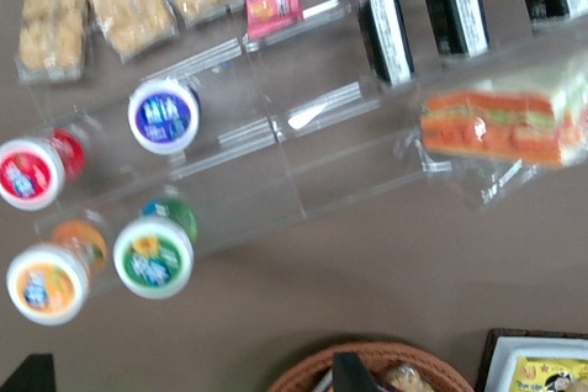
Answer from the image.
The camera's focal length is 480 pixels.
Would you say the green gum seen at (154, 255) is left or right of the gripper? left
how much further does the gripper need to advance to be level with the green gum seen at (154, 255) about 184 millimeters
